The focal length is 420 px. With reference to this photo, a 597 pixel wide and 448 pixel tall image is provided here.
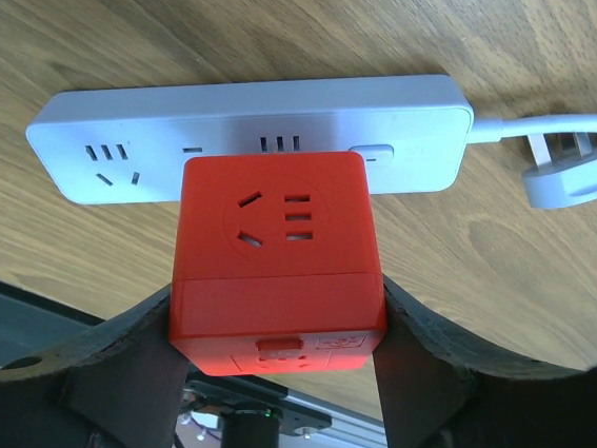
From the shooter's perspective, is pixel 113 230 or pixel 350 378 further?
pixel 350 378

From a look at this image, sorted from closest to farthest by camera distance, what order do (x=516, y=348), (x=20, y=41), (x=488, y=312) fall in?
(x=20, y=41) → (x=488, y=312) → (x=516, y=348)

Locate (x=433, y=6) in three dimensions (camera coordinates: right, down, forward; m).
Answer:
(0.049, -0.079, 0.151)

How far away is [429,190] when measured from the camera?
0.181 meters

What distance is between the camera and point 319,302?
112 millimetres

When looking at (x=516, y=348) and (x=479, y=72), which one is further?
(x=516, y=348)

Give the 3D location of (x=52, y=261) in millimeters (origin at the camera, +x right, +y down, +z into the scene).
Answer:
(-159, 25, 266)

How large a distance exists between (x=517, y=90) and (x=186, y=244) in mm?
150

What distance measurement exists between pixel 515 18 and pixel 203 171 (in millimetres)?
128

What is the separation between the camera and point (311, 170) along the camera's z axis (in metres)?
0.130

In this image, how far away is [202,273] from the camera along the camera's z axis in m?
0.115

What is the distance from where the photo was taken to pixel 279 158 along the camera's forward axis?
132 mm

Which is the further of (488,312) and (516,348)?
(516,348)

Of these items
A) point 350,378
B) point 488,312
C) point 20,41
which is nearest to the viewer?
point 20,41

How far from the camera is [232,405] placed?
1.445 ft

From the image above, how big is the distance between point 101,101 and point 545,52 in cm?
17.8

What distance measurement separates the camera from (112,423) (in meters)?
0.079

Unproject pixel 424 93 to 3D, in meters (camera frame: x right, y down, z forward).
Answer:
(0.048, -0.049, 0.157)

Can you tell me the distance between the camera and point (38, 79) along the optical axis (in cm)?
17.2

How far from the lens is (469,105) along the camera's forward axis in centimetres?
15.3

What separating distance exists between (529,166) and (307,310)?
6.16 inches

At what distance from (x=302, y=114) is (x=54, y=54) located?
0.103 meters

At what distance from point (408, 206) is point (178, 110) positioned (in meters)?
0.131
